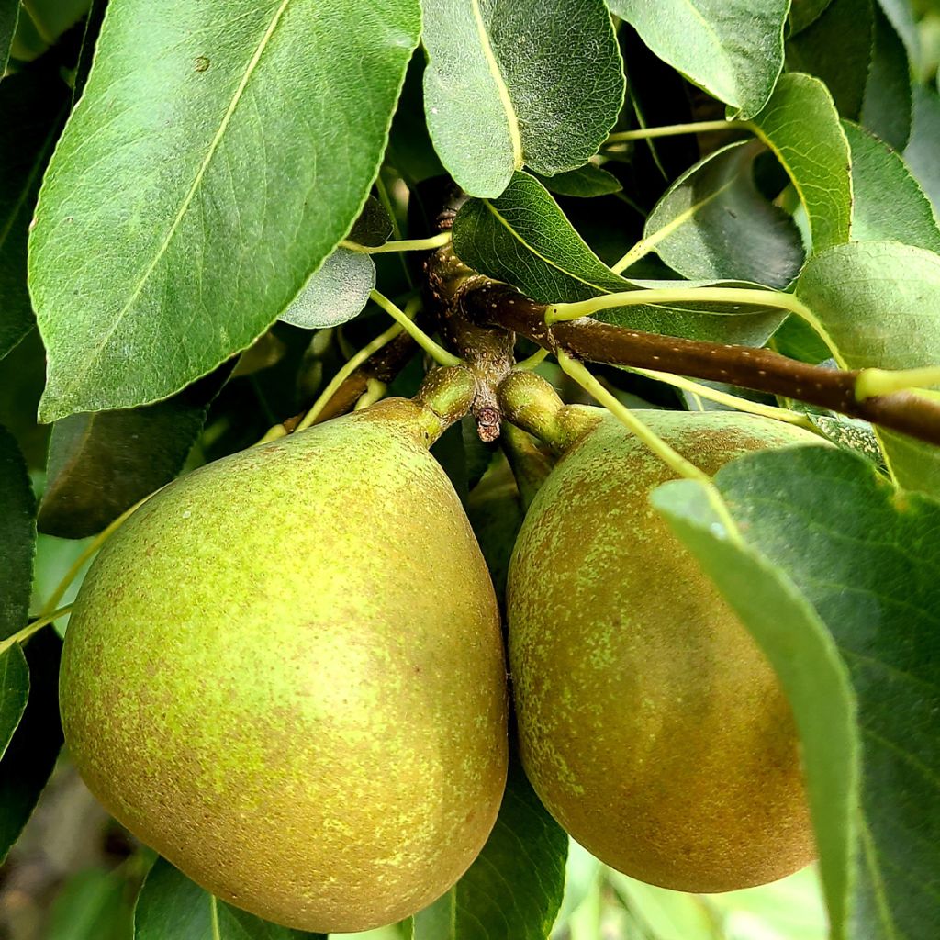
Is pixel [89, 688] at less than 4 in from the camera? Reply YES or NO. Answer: NO.
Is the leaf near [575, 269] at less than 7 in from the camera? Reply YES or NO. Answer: NO.
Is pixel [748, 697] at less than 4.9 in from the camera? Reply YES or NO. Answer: NO.
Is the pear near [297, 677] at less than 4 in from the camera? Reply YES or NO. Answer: NO.
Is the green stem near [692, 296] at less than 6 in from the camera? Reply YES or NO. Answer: NO.
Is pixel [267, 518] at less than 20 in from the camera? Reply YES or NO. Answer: YES.
